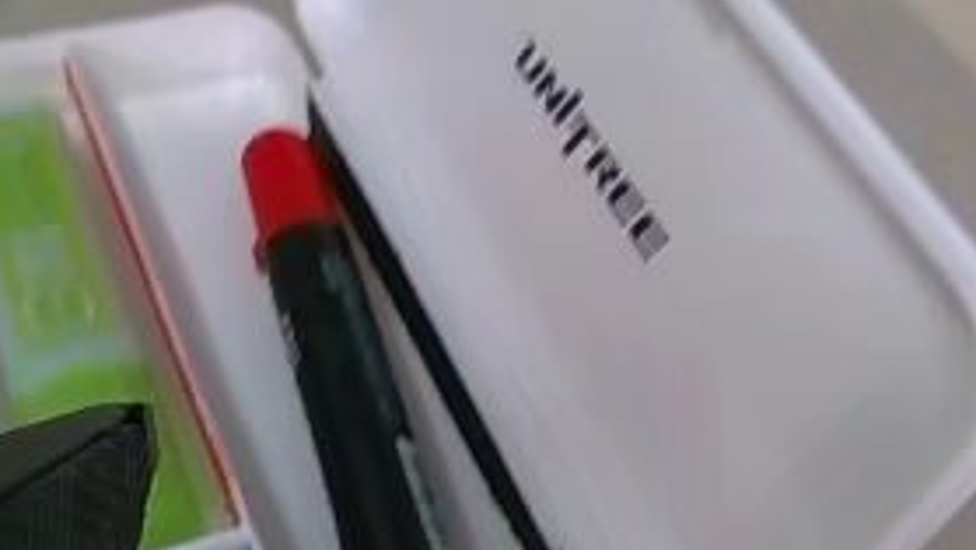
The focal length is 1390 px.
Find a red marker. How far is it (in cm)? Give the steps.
Pixel: (348, 404)
Edge pixels: (305, 417), (396, 391)
Apparent size = √((396 − 305)² + (417 − 391)²) = 95 px
True size ≈ 1.7 cm
Distance from the camera = focal length × true size ÷ apparent size = 1390 × 1.7 ÷ 95 = 24.9 cm
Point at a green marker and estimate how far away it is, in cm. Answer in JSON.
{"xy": [54, 271], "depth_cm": 26.2}
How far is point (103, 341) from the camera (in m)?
0.253
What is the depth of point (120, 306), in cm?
26.6
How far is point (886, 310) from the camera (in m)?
0.183
